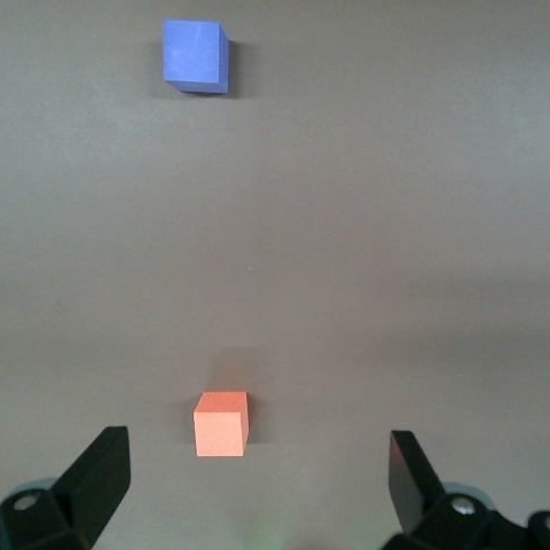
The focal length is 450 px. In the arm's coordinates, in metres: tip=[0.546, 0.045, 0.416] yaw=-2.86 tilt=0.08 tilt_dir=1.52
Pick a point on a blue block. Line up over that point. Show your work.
Blue block: pixel (194, 45)
Spot straight below the gripper: (289, 260)
Offset right in the image ≈ -0.095 m
Offset up in the image ≈ 0.242 m
Image right, in the arm's axes = (cos(yaw), sin(yaw)) = (cos(-2.86), sin(-2.86)) = (-0.961, -0.278)
Image up, in the arm's axes = (-sin(yaw), cos(yaw)) = (0.278, -0.961)
Move = offset right · image right + offset up · image up = -0.095 · (-0.961, -0.278) + 0.242 · (0.278, -0.961) = (0.159, -0.206) m
Goal = tip + move = (0.546, 0.045) + (0.159, -0.206) = (0.705, -0.161) m
Length of the move = √(0.159² + (-0.206)²) = 0.260 m
Lined up before the move (within 0.02 m)? 0.260 ≥ 0.02, so no
